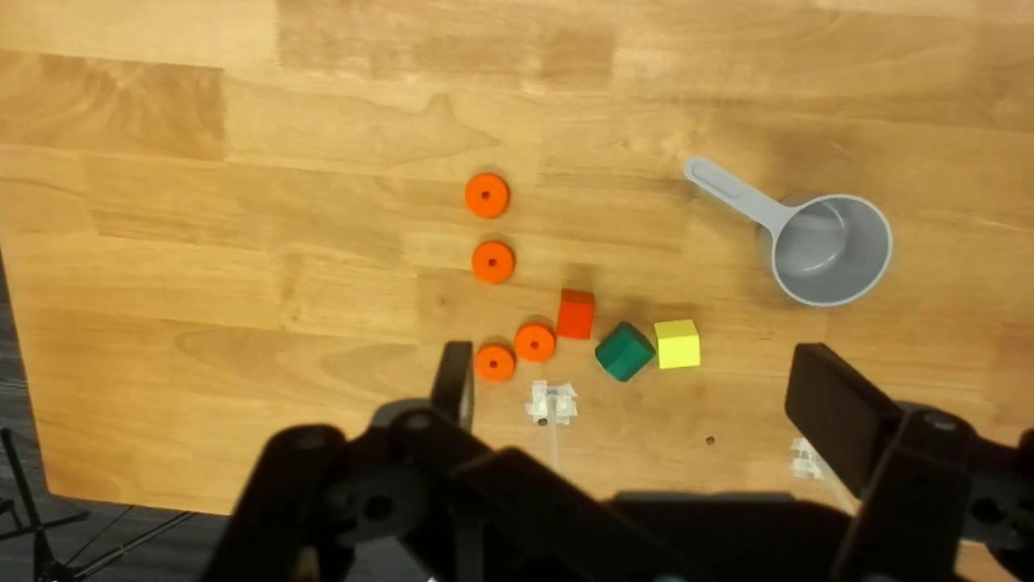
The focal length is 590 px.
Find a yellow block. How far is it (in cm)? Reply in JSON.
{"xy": [678, 344], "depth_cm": 50.4}
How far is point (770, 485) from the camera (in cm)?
57.5
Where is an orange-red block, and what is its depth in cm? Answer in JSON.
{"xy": [576, 314], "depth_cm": 49.8}
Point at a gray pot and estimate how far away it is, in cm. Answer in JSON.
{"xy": [868, 251], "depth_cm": 46.2}
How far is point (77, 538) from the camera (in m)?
1.686
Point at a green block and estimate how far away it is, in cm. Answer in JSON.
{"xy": [626, 351], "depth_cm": 49.8}
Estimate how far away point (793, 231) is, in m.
0.496
